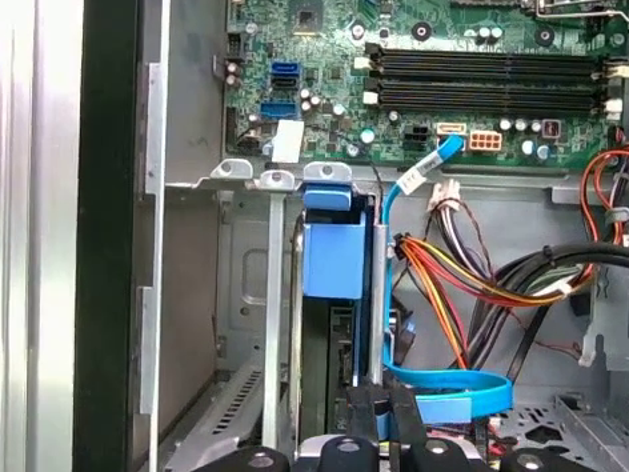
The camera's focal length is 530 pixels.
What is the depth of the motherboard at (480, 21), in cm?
32.2
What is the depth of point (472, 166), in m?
0.324
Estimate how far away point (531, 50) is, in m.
0.319
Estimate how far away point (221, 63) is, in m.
0.320
